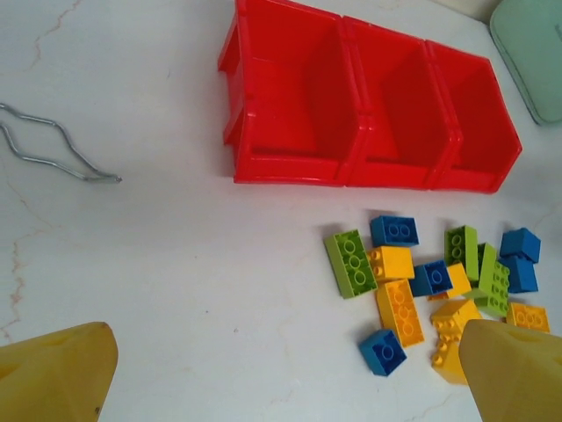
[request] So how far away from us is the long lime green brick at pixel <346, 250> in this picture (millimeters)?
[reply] 359 mm
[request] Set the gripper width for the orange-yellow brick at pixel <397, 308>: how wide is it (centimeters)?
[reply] 3.8 cm
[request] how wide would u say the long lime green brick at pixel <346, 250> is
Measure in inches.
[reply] 1.5 in
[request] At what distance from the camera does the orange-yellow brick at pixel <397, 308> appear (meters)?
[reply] 0.351 m
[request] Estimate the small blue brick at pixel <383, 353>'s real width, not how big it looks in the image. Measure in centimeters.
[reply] 3.8 cm
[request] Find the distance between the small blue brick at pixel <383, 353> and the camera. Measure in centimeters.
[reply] 32.6 cm
